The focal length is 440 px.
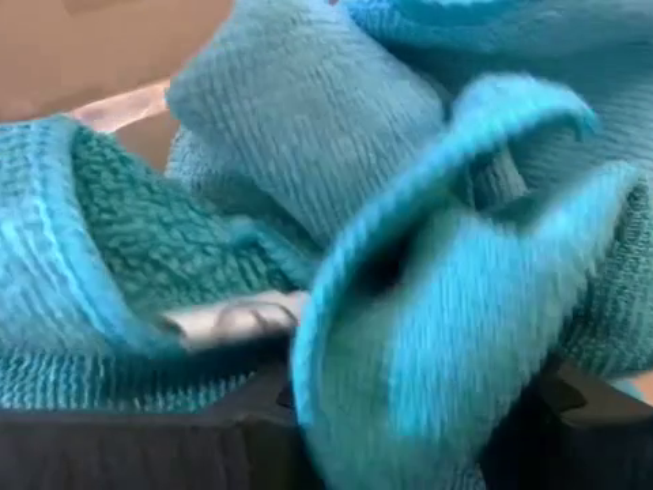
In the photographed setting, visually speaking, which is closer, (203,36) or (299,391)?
(299,391)

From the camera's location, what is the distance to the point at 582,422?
52 millimetres

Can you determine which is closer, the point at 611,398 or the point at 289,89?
the point at 611,398

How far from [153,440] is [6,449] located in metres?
0.012

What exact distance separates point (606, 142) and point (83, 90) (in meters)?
0.138

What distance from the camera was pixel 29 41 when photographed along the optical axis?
0.128 metres

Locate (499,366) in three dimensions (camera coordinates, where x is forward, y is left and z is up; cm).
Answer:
(6.4, -2.6, -1.8)

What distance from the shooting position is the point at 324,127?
0.285 feet

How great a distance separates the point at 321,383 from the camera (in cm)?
6.7

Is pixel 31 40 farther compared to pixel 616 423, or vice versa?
pixel 31 40

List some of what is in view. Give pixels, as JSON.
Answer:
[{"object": "teal towel", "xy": [380, 204]}]

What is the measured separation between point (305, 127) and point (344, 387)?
0.162 ft

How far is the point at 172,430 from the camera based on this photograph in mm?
36

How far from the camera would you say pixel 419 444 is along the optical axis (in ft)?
0.208

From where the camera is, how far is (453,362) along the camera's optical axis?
0.064 meters

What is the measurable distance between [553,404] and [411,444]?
0.069ft

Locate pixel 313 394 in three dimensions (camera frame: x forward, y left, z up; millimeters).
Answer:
(63, 2, -21)

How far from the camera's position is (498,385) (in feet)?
0.210
